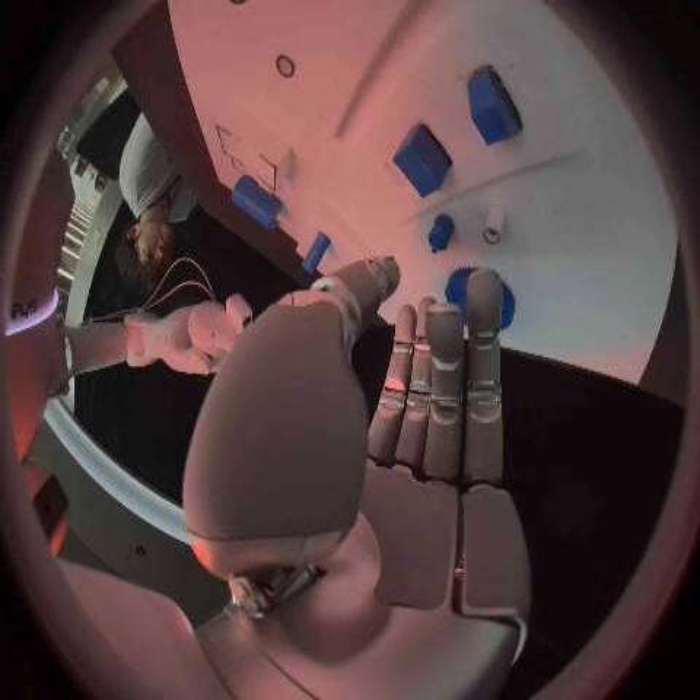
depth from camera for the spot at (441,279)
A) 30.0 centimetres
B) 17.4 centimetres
B
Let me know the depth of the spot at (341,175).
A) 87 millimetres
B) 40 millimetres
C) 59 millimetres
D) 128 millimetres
D
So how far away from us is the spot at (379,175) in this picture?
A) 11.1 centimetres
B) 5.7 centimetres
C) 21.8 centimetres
A
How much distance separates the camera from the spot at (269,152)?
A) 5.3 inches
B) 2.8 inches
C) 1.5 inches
A
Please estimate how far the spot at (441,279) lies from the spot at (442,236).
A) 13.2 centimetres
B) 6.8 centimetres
B
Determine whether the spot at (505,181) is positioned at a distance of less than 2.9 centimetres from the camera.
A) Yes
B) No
B
